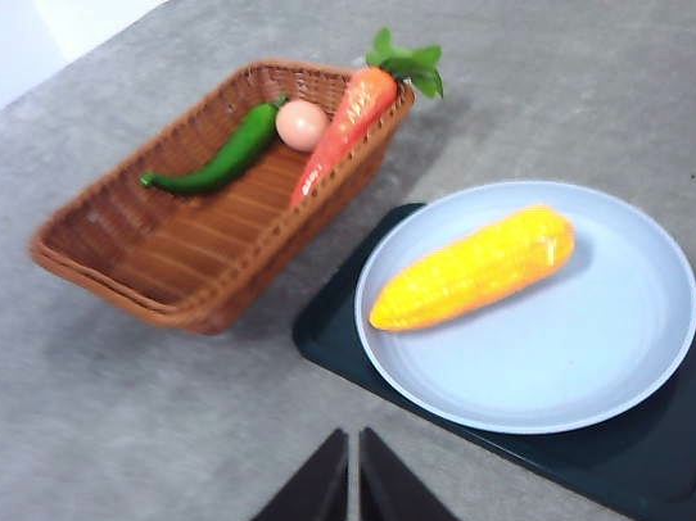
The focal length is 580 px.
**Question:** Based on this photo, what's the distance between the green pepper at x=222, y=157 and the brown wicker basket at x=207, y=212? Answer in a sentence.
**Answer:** The distance is about 2 in.

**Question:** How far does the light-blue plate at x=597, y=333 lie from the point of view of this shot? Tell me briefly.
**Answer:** Approximately 14 in.

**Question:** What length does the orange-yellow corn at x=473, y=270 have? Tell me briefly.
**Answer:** 5 in or so.

